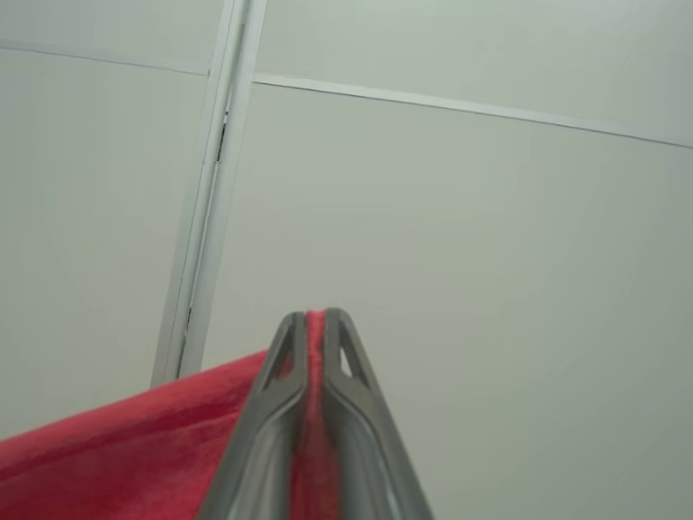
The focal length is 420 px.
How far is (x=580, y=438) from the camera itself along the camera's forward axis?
65.1 centimetres

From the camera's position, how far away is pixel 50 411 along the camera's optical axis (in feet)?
1.907

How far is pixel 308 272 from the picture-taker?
0.663m

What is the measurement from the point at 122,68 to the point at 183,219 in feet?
0.928

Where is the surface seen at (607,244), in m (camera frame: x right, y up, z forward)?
(0.415, 0.023, 0.709)

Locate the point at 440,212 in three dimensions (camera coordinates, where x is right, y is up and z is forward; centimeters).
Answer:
(14.8, 7.6, 69.6)

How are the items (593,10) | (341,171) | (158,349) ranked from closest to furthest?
(158,349), (341,171), (593,10)

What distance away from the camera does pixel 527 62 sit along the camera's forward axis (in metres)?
0.746

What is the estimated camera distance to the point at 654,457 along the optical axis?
0.651 m

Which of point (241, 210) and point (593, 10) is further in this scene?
point (593, 10)

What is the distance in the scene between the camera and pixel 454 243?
691 mm

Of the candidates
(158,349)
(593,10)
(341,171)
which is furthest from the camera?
(593,10)

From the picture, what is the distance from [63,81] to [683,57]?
3.453 feet

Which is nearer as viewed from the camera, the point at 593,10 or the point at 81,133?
the point at 81,133

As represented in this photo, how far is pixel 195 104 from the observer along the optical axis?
692mm

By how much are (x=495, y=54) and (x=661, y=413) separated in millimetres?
631

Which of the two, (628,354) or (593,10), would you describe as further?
(593,10)

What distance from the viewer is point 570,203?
0.714m

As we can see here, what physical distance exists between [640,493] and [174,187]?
0.857 m

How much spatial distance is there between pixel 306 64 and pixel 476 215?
14.71 inches

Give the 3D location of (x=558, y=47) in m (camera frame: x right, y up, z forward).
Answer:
(0.355, 0.357, 0.756)

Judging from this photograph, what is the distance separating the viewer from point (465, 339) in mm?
670

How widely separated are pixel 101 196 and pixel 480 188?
61.0cm
